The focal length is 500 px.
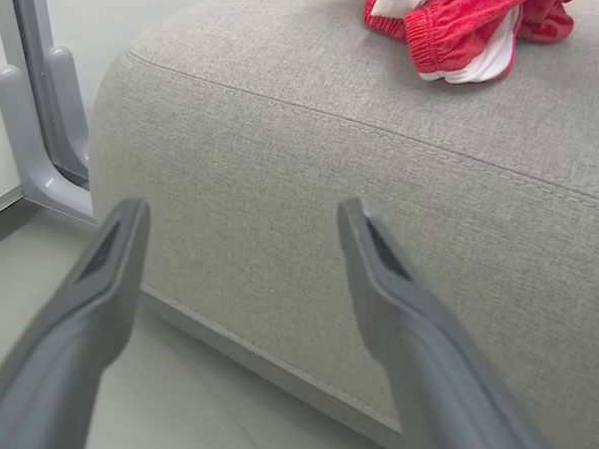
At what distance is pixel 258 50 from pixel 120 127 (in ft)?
0.422

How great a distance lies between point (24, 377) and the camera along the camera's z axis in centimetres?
6.6

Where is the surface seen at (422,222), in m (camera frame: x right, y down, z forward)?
(0.070, -0.002, 0.290)

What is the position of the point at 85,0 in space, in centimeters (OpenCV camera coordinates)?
(-28.4, -29.8, 60.9)

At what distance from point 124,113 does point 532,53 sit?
11.73 inches

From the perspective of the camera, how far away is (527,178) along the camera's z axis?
0.271 metres

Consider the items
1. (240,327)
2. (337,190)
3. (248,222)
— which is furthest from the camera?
(240,327)

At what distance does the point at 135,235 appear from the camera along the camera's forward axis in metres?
0.091

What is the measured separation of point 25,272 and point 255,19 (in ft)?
1.506

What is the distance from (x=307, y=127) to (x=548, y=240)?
0.149m

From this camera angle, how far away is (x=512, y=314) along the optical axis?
286mm

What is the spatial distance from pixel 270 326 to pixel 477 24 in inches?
10.14

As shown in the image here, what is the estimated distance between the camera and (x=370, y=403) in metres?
0.388

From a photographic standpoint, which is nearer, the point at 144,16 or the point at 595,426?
the point at 595,426

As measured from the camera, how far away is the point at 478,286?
0.288m

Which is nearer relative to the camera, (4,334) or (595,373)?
(595,373)

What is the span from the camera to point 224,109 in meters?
0.333

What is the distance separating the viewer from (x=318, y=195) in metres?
0.313

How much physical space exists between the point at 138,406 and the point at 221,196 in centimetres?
27.8

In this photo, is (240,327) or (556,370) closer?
(556,370)

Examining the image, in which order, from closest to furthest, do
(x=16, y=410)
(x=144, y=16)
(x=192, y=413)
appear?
1. (x=16, y=410)
2. (x=192, y=413)
3. (x=144, y=16)

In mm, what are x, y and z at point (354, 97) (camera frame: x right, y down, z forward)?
(35, -81, 310)

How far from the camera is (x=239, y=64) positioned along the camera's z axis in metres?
0.342
